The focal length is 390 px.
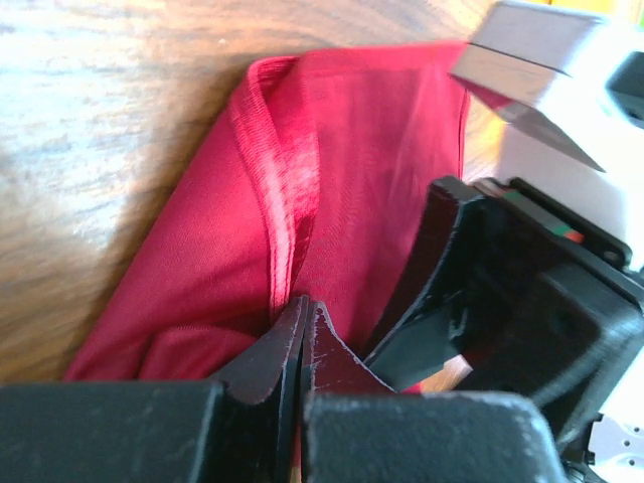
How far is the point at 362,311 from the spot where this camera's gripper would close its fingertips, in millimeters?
50

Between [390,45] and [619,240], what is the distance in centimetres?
11.5

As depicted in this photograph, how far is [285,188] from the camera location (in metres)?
0.12

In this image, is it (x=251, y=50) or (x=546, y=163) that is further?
(x=546, y=163)

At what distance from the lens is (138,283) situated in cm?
9.3

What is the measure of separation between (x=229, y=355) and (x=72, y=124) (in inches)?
2.94

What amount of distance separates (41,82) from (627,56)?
11.9 centimetres

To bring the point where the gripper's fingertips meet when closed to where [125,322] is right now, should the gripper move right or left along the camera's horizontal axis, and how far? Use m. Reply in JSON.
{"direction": "left", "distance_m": 0.040}

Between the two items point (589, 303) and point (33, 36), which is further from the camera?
point (589, 303)

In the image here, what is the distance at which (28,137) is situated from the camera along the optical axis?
73 millimetres

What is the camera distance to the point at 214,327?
0.383 ft

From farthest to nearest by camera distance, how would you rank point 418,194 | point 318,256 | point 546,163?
point 418,194
point 318,256
point 546,163

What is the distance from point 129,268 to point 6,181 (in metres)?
0.03

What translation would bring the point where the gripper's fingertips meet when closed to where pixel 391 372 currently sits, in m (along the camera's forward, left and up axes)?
(0.028, -0.037, -0.033)

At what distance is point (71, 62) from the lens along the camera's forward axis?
76 millimetres

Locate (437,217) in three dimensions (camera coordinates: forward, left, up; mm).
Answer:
(149, -41, 10)

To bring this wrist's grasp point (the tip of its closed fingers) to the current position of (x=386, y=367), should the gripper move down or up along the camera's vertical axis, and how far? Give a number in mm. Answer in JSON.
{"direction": "down", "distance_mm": 30}

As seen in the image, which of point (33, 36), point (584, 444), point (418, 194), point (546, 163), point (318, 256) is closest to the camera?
point (33, 36)

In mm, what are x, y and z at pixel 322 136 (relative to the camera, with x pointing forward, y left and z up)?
(143, 2, 39)

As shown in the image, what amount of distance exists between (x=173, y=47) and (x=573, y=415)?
15.7 cm

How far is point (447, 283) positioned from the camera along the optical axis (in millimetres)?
157

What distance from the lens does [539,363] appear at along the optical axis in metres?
0.11

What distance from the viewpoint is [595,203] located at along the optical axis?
0.12 metres

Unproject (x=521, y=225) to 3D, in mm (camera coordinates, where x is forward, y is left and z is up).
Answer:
(130, -64, 6)

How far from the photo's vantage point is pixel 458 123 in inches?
9.19

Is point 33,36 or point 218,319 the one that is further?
point 218,319

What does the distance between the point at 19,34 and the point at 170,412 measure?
7.6 cm
